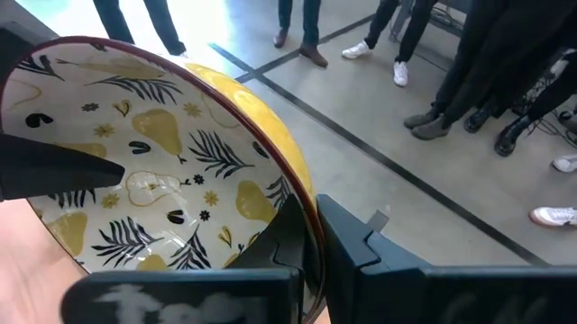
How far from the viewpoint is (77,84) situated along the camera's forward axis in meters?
0.113

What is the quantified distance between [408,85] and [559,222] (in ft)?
4.291

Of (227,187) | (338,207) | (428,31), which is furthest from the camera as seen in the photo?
(428,31)

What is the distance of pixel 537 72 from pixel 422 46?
1.108m

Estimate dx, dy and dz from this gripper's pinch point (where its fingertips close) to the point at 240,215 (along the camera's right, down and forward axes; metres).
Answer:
(-0.033, 0.008, 0.030)

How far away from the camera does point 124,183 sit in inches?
5.52

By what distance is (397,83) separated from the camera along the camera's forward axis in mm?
2280

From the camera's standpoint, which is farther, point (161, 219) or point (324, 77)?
point (324, 77)

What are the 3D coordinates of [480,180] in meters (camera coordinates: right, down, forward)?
(1.169, 0.121, 1.767)

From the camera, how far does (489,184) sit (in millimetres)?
1763

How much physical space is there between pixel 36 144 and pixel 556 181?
253.7cm

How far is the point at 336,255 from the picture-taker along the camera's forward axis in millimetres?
75

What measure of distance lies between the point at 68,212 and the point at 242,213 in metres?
0.079

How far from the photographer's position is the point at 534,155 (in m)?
2.006

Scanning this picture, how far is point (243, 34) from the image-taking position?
8.366ft

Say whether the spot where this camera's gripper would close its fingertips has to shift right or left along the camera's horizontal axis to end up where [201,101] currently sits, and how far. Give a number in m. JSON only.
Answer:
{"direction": "left", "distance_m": 0.044}

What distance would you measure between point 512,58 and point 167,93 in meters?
1.852

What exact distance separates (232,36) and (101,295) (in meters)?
2.729

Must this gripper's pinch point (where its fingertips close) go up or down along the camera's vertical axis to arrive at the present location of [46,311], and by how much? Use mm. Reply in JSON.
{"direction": "down", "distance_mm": 155}

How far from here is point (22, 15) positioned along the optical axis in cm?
11.7

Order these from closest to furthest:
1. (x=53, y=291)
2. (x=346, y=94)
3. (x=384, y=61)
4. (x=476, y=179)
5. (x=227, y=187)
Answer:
(x=227, y=187), (x=53, y=291), (x=476, y=179), (x=346, y=94), (x=384, y=61)

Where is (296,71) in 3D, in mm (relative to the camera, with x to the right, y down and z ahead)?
(67, -684, 2254)

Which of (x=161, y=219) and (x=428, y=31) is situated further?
(x=428, y=31)

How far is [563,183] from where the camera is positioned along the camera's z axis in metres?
1.862

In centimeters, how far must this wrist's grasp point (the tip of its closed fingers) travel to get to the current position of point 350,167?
160.7

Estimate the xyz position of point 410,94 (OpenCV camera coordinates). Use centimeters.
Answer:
(94.7, -51.2, 225.0)

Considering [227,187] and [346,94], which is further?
[346,94]
